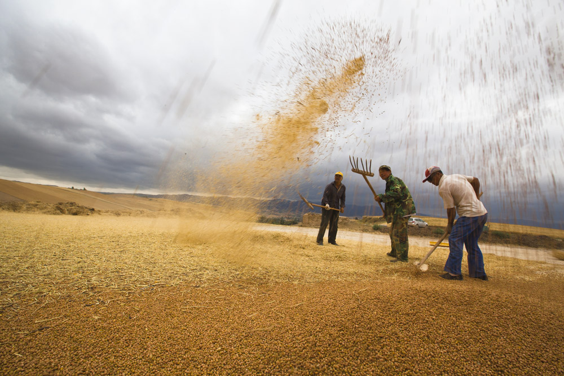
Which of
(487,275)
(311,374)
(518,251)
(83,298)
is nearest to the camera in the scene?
(311,374)

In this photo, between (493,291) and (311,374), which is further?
(493,291)

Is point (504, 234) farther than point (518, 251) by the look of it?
Yes

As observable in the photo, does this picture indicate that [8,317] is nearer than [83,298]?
Yes

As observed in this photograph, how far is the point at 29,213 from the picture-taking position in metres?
9.13

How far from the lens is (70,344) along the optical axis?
1420 mm

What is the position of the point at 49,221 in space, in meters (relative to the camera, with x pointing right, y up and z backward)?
(-6.33, -0.92, -6.42)

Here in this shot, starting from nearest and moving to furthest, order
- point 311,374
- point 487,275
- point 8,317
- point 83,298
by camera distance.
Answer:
point 311,374 < point 8,317 < point 83,298 < point 487,275

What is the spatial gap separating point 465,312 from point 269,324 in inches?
62.3

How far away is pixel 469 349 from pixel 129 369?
203 centimetres

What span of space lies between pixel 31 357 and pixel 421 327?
2398 millimetres

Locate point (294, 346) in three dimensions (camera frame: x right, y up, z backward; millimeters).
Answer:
(75, -984, -1461)

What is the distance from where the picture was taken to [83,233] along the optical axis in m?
4.90

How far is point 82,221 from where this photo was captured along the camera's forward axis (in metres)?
7.39

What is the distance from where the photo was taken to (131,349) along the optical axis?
1.40 metres

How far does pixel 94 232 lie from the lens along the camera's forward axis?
510 cm

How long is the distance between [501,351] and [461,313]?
1.25 ft

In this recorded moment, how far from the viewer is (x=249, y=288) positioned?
8.45ft

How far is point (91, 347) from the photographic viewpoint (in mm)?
1408

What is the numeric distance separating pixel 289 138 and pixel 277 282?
112 inches

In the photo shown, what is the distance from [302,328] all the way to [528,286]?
11.2 ft

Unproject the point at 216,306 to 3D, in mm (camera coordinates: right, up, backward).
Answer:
(-561, -1020, -2033)

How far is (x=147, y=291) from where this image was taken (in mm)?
2279
